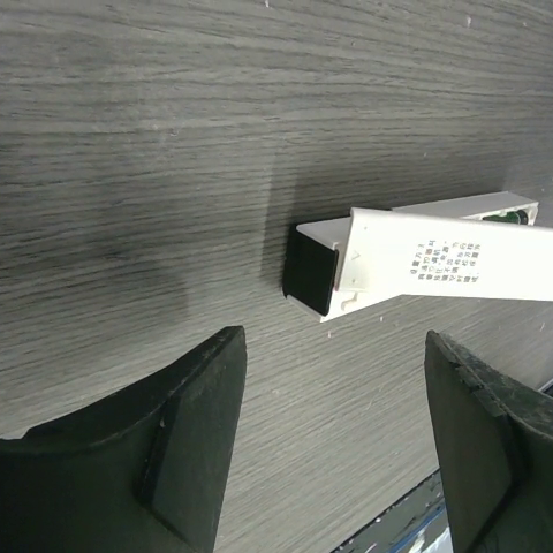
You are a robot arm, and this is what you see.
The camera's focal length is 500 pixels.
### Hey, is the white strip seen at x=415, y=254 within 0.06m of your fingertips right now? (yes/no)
Yes

